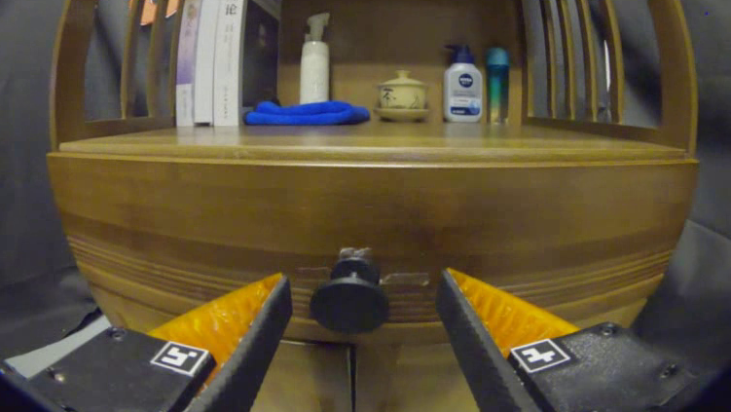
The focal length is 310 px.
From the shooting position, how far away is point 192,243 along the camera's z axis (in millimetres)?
186

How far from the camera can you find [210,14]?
0.294m

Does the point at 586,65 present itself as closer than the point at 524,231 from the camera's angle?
No

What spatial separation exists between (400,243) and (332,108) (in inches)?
9.56

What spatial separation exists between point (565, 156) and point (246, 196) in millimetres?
190

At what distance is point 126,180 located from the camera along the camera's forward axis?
17.4cm

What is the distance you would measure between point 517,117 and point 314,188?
1.477ft

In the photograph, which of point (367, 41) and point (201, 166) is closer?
point (201, 166)

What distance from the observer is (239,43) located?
314mm

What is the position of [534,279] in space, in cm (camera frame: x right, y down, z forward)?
(11.2, 6.2, 18.5)

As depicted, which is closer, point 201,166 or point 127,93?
point 201,166

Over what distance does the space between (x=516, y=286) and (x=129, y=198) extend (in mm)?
275

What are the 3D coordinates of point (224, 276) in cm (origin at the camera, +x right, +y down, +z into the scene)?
(-9.4, 5.8, 19.2)

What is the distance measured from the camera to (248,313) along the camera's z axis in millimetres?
116

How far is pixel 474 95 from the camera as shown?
43.6 centimetres

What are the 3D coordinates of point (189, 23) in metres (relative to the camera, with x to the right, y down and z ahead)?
(-0.243, -0.266, 0.300)

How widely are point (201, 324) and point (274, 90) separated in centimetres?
46.7

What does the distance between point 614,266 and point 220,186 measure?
0.945ft

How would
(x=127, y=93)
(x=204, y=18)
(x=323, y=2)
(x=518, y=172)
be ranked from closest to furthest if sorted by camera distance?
(x=518, y=172), (x=127, y=93), (x=204, y=18), (x=323, y=2)

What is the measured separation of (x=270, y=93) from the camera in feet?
1.470

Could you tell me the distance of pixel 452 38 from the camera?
1.414 feet

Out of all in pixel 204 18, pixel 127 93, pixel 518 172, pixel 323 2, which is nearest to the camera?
pixel 518 172

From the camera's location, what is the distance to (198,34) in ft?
1.004
